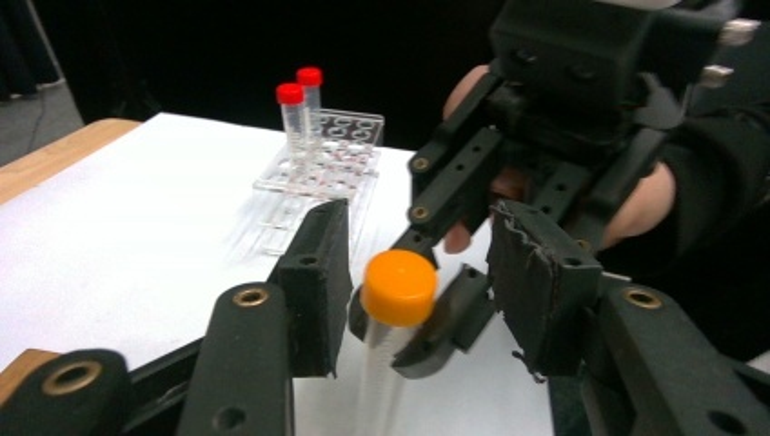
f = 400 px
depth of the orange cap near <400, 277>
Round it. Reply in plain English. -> Relative to the camera, the orange cap near <400, 277> sits at a depth of 11 centimeters.
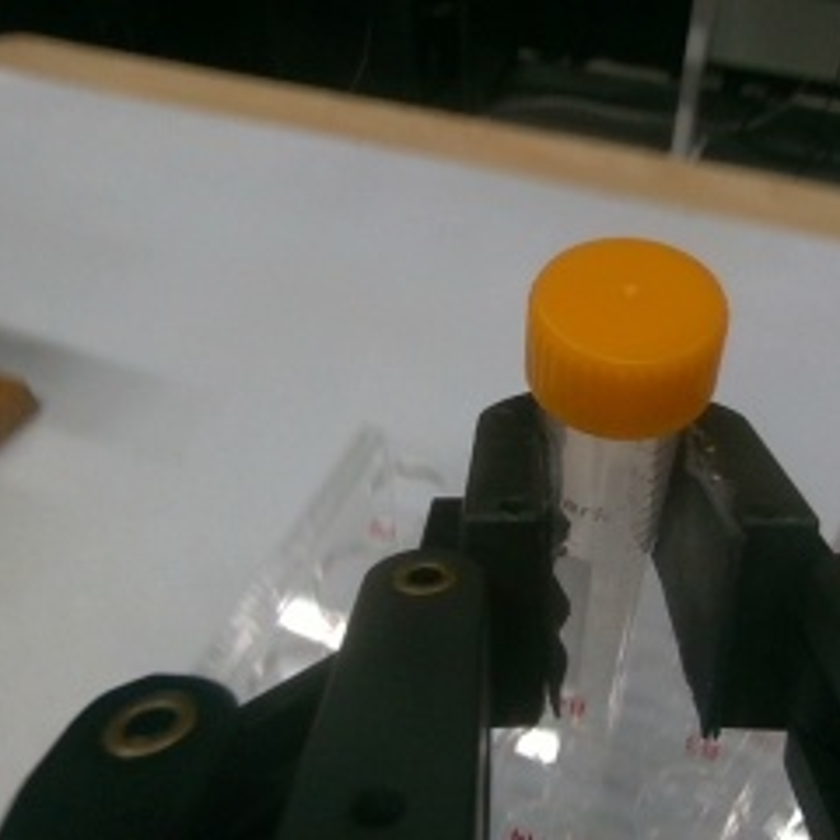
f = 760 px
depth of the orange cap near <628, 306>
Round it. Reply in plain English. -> Relative to the camera, the orange cap near <628, 306> sits at a depth of 6 centimeters.
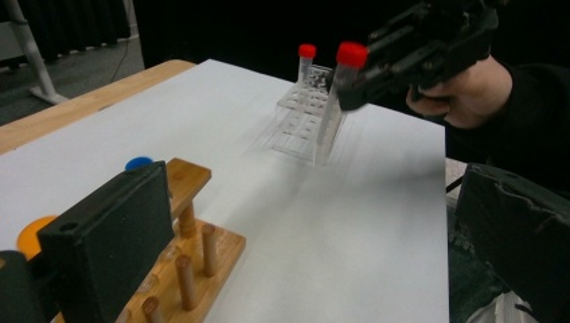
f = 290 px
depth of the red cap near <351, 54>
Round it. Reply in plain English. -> Relative to the camera, the red cap near <351, 54> sits at a depth of 21 centimeters.
